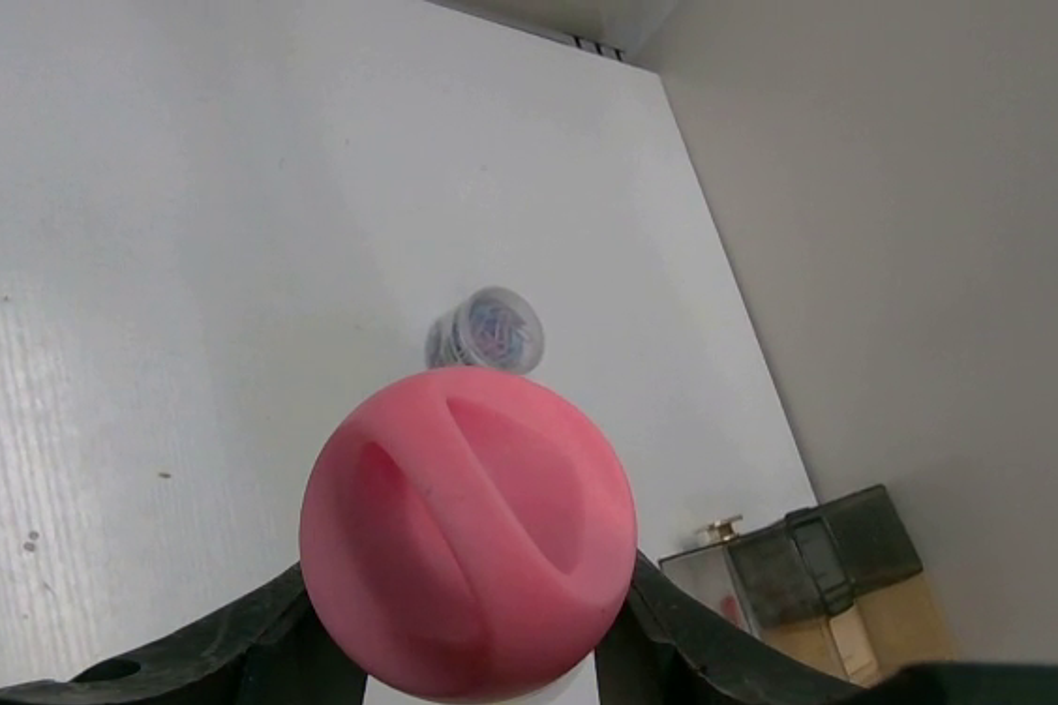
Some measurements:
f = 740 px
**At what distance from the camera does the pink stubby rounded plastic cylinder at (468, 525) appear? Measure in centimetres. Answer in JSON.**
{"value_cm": 7.8}

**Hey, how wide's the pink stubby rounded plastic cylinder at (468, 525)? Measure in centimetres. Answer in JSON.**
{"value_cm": 4.0}

